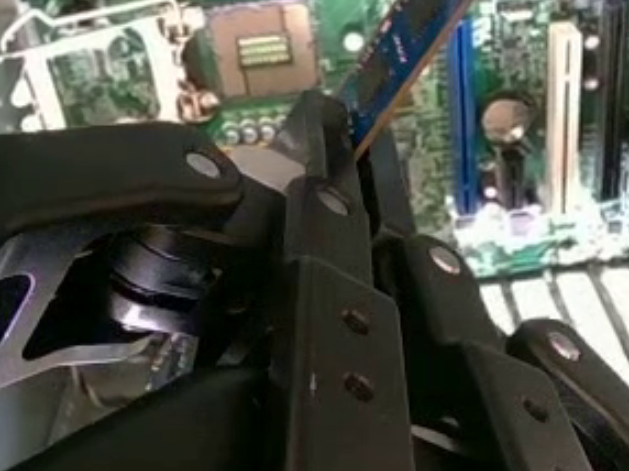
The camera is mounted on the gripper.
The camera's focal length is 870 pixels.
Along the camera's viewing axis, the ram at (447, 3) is 14 centimetres out.
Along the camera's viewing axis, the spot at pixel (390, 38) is 16 centimetres out.
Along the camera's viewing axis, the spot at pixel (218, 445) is 8 centimetres out.
